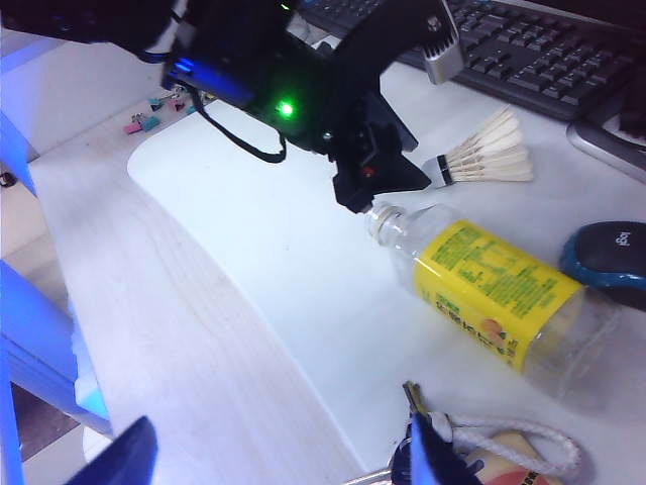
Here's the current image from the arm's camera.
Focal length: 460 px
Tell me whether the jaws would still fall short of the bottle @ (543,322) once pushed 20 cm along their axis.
No.
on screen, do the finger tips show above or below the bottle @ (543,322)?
Below.
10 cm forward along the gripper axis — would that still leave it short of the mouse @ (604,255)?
Yes.
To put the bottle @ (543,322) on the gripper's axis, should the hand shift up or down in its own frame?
down
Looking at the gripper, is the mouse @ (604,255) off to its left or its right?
right
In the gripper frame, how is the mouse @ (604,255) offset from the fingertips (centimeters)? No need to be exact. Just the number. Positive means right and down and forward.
18, 8, 18
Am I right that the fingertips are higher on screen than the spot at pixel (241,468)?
Yes.
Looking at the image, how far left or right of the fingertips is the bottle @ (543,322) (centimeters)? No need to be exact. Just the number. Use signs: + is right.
12
